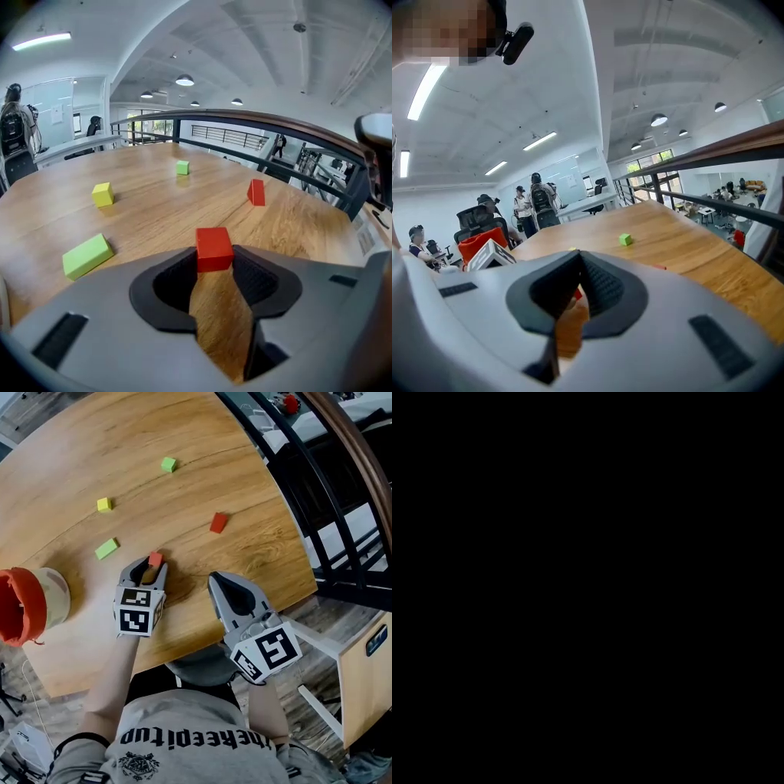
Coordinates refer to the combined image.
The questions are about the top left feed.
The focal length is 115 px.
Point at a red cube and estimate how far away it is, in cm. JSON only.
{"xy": [214, 249], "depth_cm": 7.5}
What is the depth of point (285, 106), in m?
3.63
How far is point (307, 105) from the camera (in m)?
3.14
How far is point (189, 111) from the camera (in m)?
0.71
